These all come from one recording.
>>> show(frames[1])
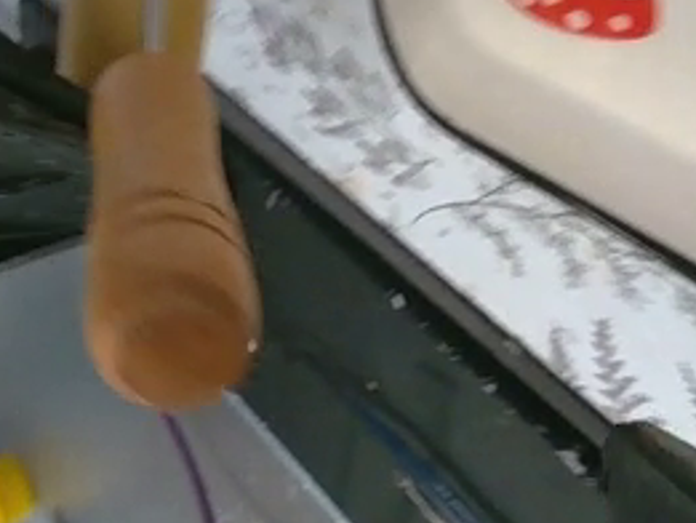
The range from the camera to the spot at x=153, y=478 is 0.668 m.
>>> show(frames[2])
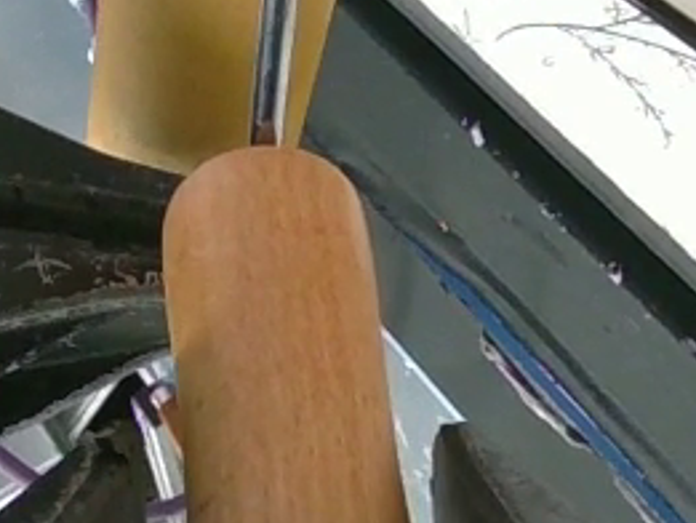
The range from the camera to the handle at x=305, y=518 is 0.122 m.
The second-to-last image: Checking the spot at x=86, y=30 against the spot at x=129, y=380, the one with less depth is the spot at x=129, y=380.
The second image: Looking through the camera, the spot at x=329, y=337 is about 0.138 m away.
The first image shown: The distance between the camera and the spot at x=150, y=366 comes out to 0.178 m.
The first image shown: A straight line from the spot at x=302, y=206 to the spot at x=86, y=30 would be 0.155 m long.
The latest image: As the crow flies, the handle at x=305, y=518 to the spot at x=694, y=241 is 0.144 m.
